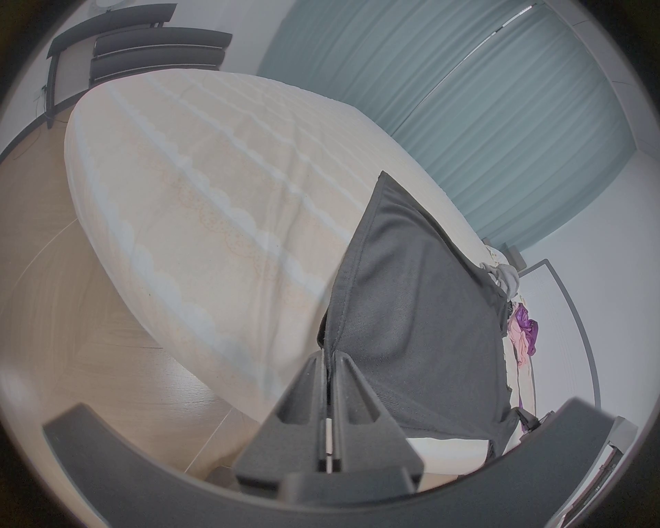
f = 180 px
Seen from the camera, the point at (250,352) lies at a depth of 10.0 centimetres.
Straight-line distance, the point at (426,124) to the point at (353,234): 159.4 centimetres.
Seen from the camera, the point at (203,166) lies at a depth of 13.4 centimetres.
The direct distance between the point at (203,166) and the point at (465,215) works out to 190.1 centimetres.
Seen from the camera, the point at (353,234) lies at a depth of 20.5 centimetres.
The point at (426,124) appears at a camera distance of 109.1 centimetres.
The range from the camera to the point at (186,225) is 10.7 centimetres.
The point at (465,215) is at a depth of 138.2 centimetres.
